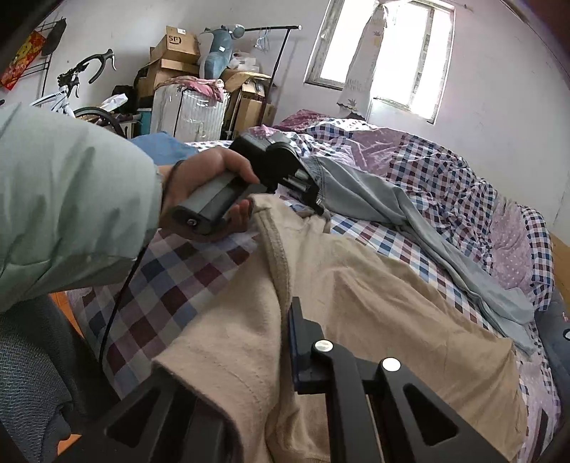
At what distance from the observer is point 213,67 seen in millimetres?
1021

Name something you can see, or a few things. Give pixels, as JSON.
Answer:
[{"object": "bicycle", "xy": [68, 88]}, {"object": "box", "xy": [178, 43]}, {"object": "sleeve", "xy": [64, 199]}]

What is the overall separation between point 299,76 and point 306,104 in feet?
0.832

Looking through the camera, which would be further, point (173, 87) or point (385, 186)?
point (173, 87)

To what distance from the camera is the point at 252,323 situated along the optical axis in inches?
3.89

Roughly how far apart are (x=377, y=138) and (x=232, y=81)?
1003 mm

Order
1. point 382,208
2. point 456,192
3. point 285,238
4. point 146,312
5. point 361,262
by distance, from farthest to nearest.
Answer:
point 456,192 > point 382,208 > point 361,262 > point 146,312 > point 285,238

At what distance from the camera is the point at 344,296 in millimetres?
220

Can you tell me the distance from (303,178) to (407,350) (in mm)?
236

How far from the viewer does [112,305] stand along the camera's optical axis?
0.181 m

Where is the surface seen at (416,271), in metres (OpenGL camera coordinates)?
(0.267, -0.047, -0.372)

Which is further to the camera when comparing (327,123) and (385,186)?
(327,123)

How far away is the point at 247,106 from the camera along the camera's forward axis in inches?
48.44

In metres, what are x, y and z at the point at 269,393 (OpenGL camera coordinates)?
(-0.005, -0.058, -0.073)

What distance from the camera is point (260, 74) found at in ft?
3.758

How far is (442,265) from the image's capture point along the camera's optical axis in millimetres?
413

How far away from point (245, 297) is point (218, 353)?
0.139 ft

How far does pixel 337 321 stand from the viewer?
0.198 meters
